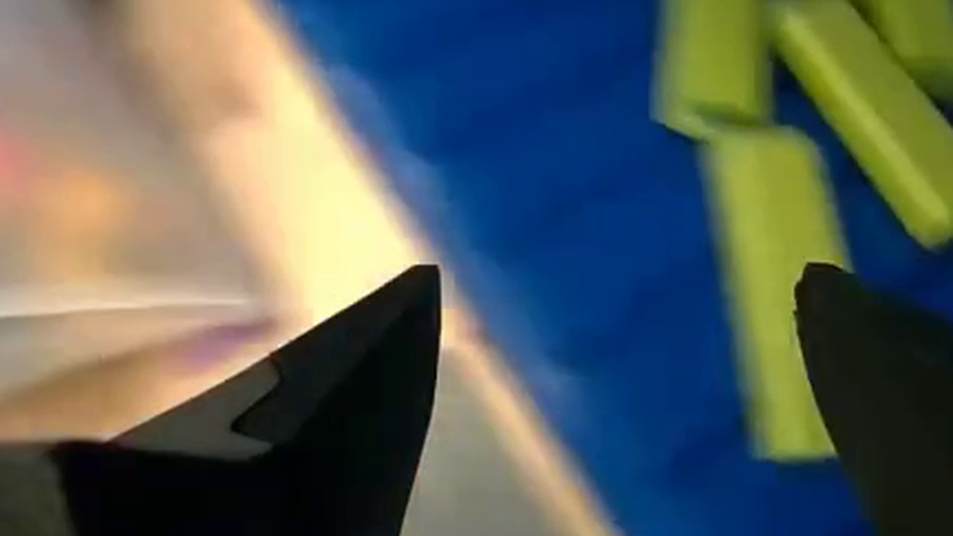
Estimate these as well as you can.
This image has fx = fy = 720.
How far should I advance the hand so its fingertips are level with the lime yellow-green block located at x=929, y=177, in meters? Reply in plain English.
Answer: Counting only the direction the gripper points, the lime yellow-green block located at x=929, y=177 is ahead of the jaw tips by 0.081m.
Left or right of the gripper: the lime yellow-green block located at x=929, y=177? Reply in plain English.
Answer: The lime yellow-green block located at x=929, y=177 is positioned to the gripper's right.
